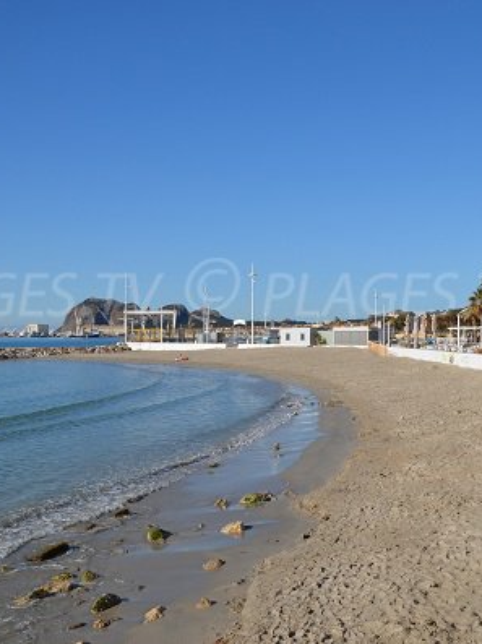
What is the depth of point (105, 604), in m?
7.363
